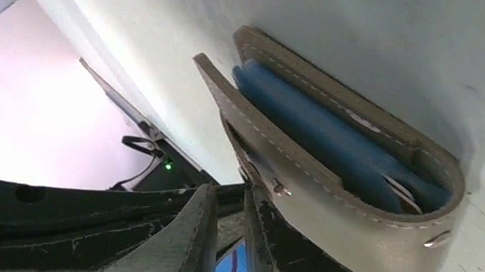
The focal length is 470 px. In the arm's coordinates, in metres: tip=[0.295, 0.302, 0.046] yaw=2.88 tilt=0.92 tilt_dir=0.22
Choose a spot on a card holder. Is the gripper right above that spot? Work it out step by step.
Card holder: at (386, 243)
Where the gripper would land: (301, 130)
Offset right in the picture ≈ 0.038 m
Offset up in the picture ≈ 0.046 m (measured parallel to the ground, though from here the point appears below the landing spot)
Picture right, in the arm's axes = (cos(yaw), sin(yaw)) = (cos(2.88), sin(2.88)) = (-0.966, 0.259)
Picture up, in the arm's axes = (-sin(yaw), cos(yaw)) = (-0.259, -0.966)
Move = offset right × picture right + offset up × picture up = 0.038 × (-0.966, 0.259) + 0.046 × (-0.259, -0.966) = (-0.049, -0.035) m
Target = tip + move = (0.295, 0.302) + (-0.049, -0.035) = (0.246, 0.267) m
Length of the move = √((-0.049)² + (-0.035)²) = 0.060 m
Lined up (within 0.02 m)? 0.060 ≥ 0.02, so no
